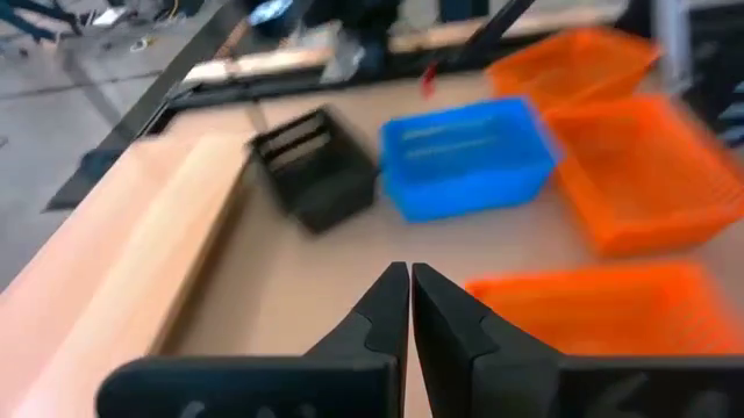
- What lateral correction lines the TCP up with the black basket at (319, 166)? Report lengths in metres.
- Left: 0.080m
- Compute the lateral displacement of the blue basket at (469, 156) from the center of the fingertips. Report lengths in metres.
- Right: 0.093m
- How far away along the pointing direction is the blue basket at (469, 156) from the gripper fingertips? Report lengths in metres.
- About 0.320m
- How much distance separates the camera from the black basket at (319, 166)? Report lengths in metres.
- About 0.458m
